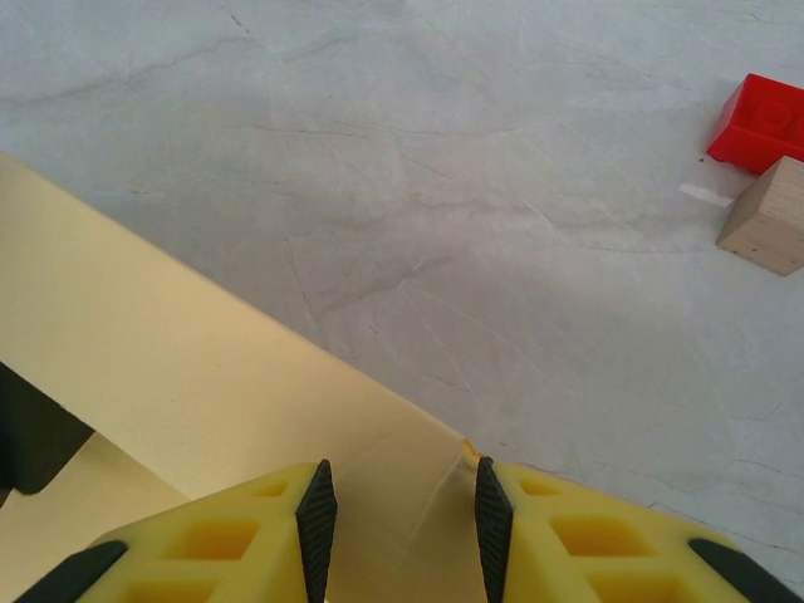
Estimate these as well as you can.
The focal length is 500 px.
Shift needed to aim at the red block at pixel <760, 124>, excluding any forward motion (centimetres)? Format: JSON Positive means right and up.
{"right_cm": 15.2, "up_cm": 4.9}
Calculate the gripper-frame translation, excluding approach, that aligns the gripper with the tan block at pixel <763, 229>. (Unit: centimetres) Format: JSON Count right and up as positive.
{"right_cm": 14.1, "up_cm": 1.4}
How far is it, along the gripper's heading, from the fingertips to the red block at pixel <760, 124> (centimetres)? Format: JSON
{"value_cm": 15.2}
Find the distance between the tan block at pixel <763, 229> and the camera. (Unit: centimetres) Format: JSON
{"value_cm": 19.1}
